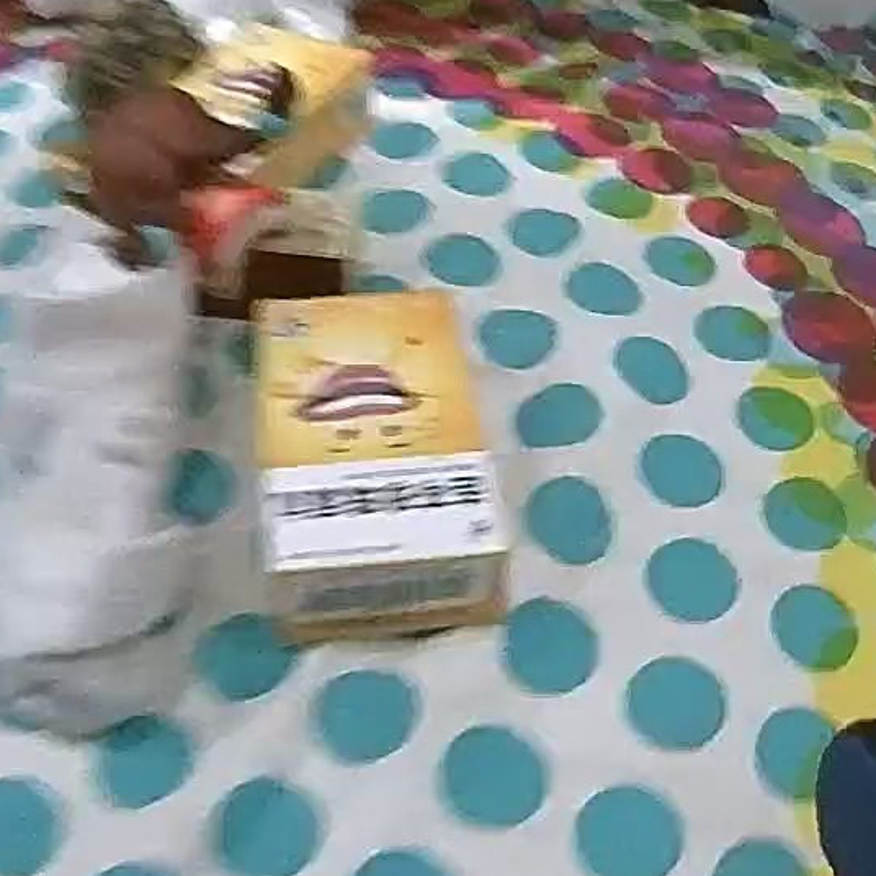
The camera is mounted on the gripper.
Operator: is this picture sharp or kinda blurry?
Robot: pretty blurry, looks like motion blur
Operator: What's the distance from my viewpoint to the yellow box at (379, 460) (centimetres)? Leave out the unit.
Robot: 22.3
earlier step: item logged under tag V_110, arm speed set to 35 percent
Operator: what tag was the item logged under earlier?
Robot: V_110
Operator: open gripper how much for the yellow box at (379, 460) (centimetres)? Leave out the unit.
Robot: 5.2
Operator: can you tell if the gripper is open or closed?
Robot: no, there isn't enough of the gripper in view to tell.
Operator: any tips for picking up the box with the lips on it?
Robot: grip it gently by the sides so it doesn't crush
